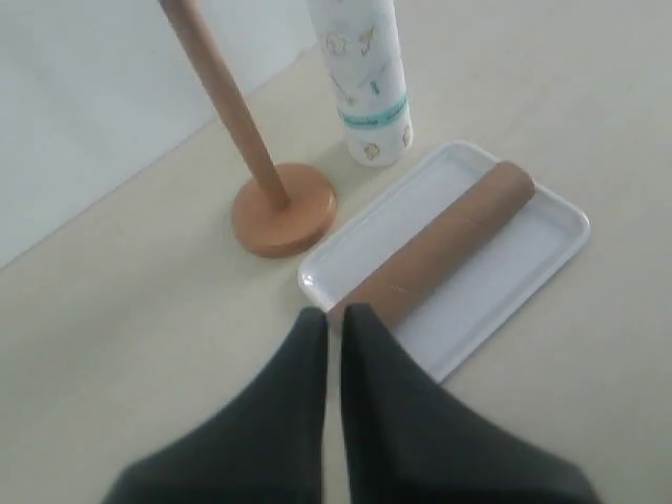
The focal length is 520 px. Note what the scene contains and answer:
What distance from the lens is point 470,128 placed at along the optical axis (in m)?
0.628

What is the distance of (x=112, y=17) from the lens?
594mm

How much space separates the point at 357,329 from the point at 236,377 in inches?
17.73

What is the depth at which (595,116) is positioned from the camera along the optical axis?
1.938 feet

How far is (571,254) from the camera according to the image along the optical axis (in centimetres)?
50.0

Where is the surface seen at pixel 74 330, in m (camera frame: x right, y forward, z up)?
(-0.303, 0.609, -0.118)

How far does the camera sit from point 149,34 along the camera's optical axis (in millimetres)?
631

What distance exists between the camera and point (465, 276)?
518 millimetres

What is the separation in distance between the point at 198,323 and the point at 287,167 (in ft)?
0.702

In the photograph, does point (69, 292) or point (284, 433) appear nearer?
point (284, 433)

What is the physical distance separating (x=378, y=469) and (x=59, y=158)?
2.276 feet

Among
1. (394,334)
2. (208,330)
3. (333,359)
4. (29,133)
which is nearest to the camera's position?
(333,359)

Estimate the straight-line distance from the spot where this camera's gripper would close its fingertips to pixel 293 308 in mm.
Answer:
436

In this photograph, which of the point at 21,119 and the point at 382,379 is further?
the point at 21,119

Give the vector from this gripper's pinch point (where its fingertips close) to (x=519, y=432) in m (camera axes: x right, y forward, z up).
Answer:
(0.150, 0.309, -0.135)

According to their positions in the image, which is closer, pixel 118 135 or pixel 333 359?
pixel 333 359

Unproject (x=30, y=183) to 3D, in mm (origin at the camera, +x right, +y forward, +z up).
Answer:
(-377, 650, 57)

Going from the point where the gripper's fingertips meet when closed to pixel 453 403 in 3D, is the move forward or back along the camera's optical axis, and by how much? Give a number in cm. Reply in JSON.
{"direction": "back", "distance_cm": 4.4}

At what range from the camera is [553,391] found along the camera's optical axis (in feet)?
1.440

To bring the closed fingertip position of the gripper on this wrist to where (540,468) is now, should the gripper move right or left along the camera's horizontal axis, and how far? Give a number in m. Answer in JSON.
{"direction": "right", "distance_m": 0.021}

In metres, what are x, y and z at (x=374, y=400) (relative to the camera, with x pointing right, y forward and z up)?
(0.006, 0.076, -0.025)

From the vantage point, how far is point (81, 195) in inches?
27.62

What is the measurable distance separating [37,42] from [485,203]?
1.648 ft

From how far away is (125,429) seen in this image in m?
0.520

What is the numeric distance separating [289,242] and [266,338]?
10.8 centimetres

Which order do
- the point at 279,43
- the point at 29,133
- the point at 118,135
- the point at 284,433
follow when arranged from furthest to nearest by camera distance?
1. the point at 279,43
2. the point at 118,135
3. the point at 29,133
4. the point at 284,433

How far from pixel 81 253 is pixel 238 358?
11.47 inches
